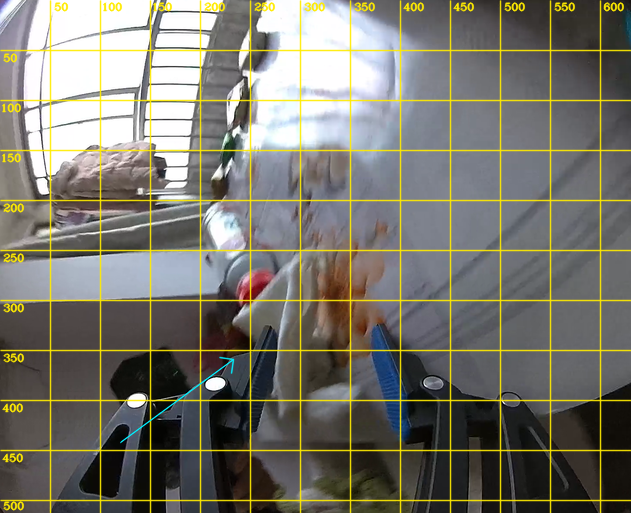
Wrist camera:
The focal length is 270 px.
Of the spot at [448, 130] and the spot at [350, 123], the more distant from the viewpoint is the spot at [350, 123].
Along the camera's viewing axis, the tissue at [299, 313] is 17.2 cm out.
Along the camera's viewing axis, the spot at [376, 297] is 15.0 cm out.
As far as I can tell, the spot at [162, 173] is 163.0 cm from the camera.
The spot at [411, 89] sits 11.6 cm from the camera.
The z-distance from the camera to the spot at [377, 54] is 13.4 cm.
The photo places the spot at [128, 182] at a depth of 134.6 cm.
